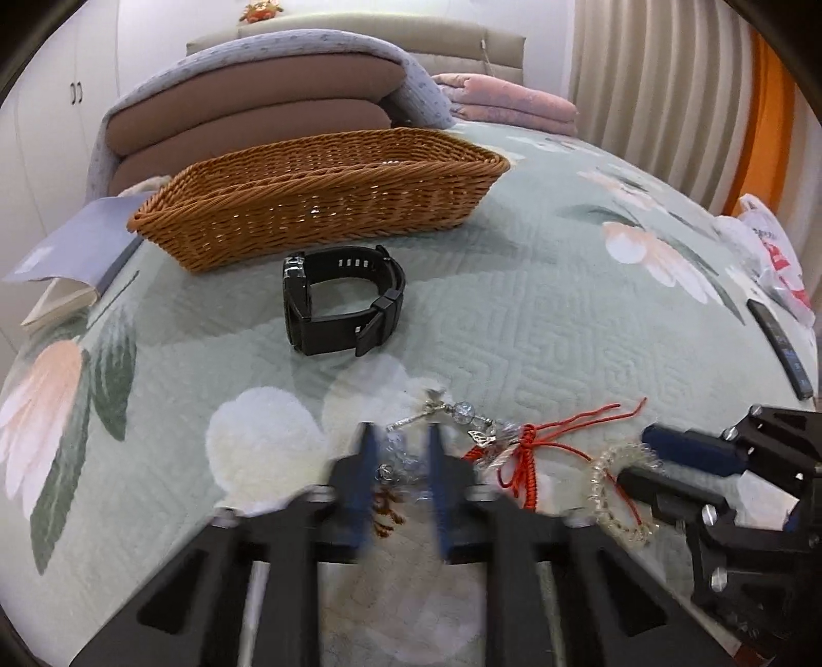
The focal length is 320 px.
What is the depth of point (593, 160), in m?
0.669
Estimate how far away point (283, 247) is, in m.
0.212
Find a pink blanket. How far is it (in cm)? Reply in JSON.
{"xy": [463, 89], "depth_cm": 92.2}
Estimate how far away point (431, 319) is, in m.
0.171
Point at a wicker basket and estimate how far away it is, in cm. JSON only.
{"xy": [327, 188], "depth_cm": 16.6}
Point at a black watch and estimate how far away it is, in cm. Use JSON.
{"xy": [312, 334], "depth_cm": 13.6}
